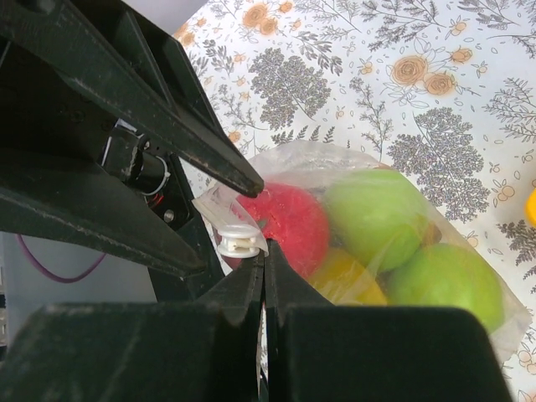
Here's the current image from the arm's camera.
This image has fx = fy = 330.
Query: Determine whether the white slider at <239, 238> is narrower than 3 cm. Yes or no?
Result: Yes.
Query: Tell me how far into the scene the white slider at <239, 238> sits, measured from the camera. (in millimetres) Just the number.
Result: 121
